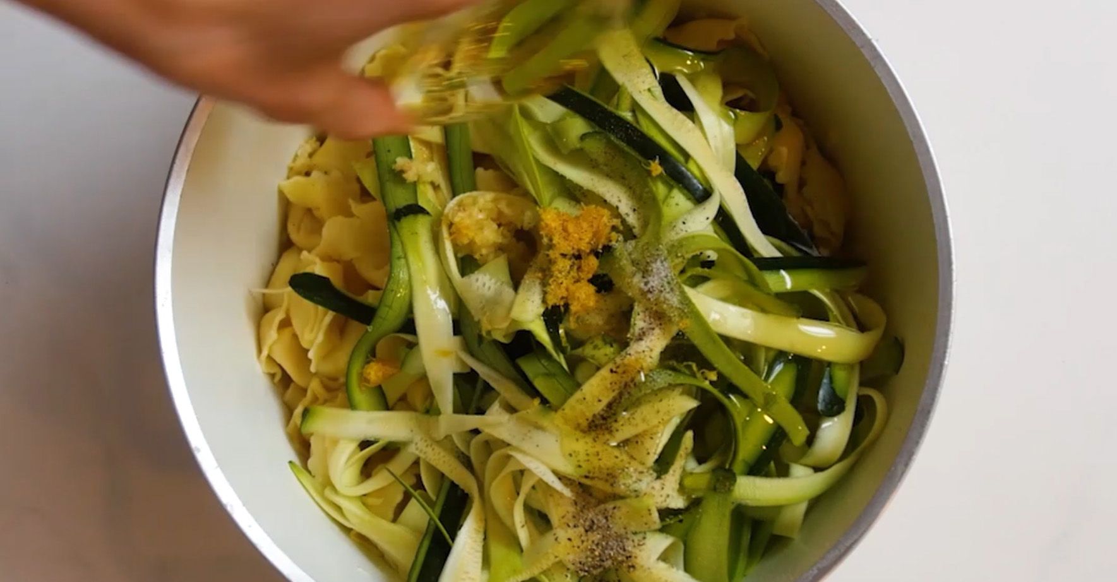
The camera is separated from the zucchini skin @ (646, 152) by 42.1 centimetres.
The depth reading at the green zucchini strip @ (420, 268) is 42.4 centimetres.
